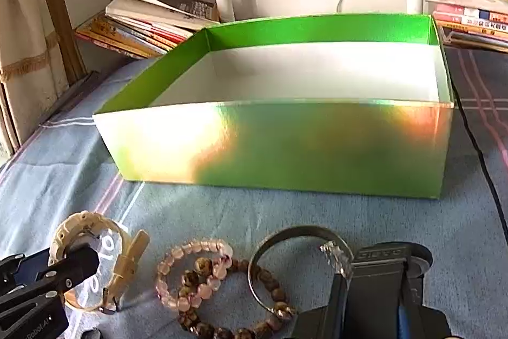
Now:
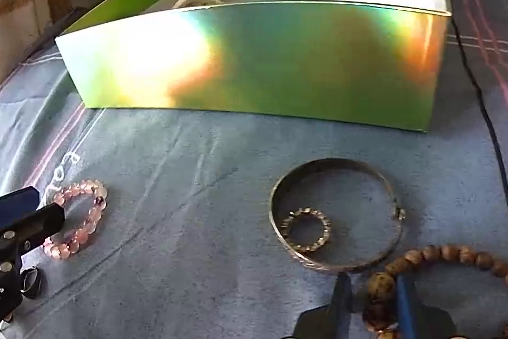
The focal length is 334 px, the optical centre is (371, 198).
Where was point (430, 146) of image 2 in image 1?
[443, 210]
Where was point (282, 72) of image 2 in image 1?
[314, 157]
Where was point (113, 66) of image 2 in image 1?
[154, 146]
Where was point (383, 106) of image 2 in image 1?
[402, 180]
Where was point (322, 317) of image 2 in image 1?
on the gripper
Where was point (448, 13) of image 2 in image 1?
[451, 103]
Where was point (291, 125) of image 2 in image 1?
[324, 200]
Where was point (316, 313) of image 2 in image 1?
on the gripper
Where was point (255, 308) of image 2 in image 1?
out of view
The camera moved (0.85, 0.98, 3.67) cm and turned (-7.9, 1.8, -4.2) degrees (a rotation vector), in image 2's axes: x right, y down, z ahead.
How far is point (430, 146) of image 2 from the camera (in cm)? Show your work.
Same point in image 1: (443, 210)
Lens distortion: small
Without the rotation = (443, 210) rotated by (7.9, -1.8, 4.2) degrees = (433, 169)
Disparity in y = 169 - 146 = 23 px
Pixels from centre = 169 - 198 = -29 px
Depth = (focal length * move down - pixels from centre * move ahead) / disparity = (334 * 0.98 - (-29) * 3.67) / 23 = (327.32 - (-106.43)) / 23 = 433.75 / 23 = 18.9 cm
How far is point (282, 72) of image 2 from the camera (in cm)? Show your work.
Same point in image 1: (314, 157)
Lens distortion: too large to triangulate
Depth: about 16.3 cm
